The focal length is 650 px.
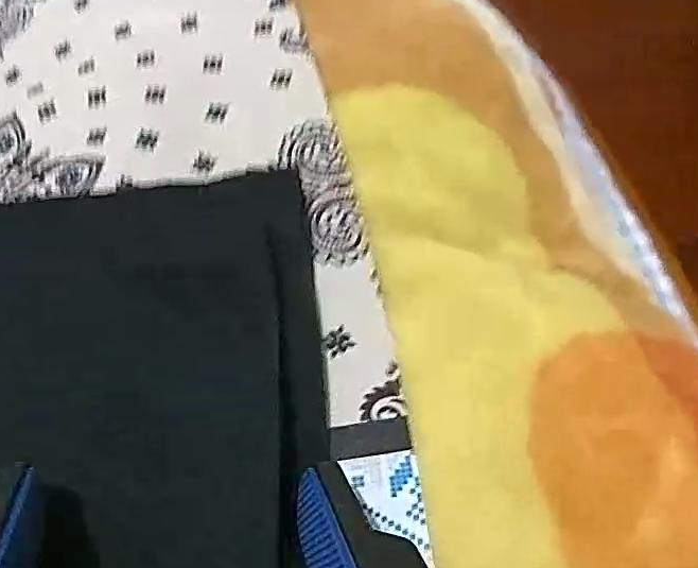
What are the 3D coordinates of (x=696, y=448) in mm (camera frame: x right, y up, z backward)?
(88, -37, -141)

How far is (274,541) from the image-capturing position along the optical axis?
0.118m

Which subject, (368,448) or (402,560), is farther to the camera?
(368,448)

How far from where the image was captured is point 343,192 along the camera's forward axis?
180mm

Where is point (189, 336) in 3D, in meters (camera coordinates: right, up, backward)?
(-0.036, -0.012, -0.145)

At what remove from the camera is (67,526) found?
11.4cm

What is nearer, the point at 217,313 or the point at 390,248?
the point at 217,313

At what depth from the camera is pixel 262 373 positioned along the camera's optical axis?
141 millimetres

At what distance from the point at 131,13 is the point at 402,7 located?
0.337 ft

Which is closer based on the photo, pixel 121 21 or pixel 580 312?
pixel 580 312

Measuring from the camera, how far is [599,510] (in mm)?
131

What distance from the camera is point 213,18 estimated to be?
21.9cm

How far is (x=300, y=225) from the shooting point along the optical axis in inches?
6.70

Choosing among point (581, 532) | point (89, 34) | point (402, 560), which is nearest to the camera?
point (402, 560)

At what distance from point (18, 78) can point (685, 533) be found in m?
0.250

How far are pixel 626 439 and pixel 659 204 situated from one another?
0.832 metres

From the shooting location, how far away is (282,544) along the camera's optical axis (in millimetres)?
119

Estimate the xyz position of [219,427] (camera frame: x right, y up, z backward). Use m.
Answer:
(-0.027, -0.030, -0.132)

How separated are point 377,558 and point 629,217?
7.12 inches

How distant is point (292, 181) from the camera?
0.588ft

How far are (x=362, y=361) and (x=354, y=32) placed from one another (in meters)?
0.128

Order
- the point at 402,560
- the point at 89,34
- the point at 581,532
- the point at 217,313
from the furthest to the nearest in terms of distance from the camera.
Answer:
the point at 89,34
the point at 217,313
the point at 581,532
the point at 402,560

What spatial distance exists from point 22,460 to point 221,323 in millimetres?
54
